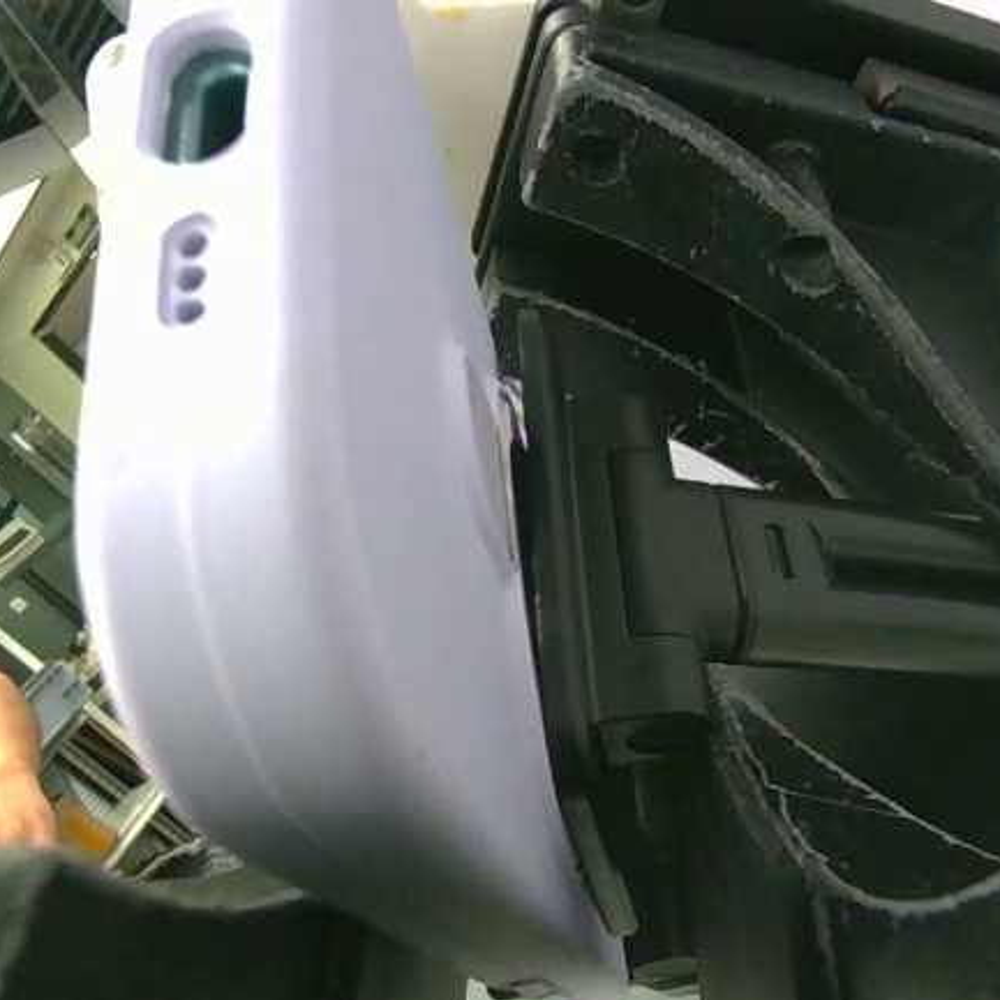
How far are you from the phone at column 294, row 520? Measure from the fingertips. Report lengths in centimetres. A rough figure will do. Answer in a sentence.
From the fingertips, the distance to the phone at column 294, row 520 comes to 10 centimetres.

